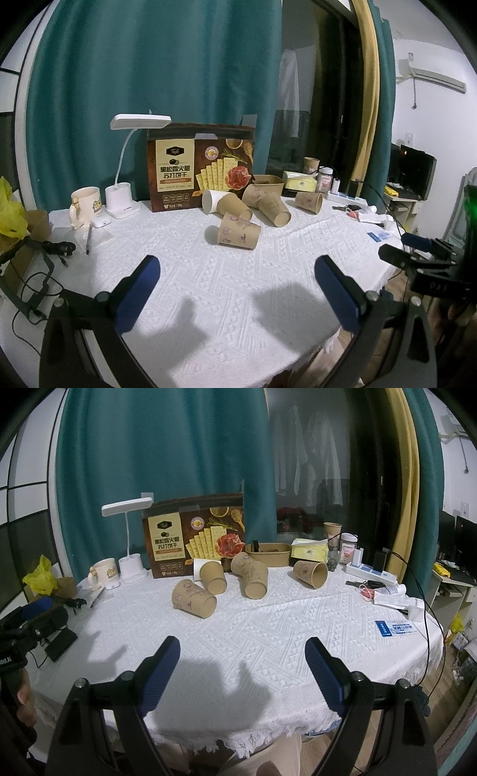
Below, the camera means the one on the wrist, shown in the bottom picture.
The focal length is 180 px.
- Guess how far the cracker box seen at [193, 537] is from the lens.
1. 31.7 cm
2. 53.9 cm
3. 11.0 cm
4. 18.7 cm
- 2
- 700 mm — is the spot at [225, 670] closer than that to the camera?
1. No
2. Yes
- 2
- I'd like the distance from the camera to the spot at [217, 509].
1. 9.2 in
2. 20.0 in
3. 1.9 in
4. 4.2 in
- 2
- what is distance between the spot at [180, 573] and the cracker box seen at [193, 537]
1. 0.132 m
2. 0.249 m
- 1
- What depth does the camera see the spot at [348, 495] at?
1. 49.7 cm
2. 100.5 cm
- 2
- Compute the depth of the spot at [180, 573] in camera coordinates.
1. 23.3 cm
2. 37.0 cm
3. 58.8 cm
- 3
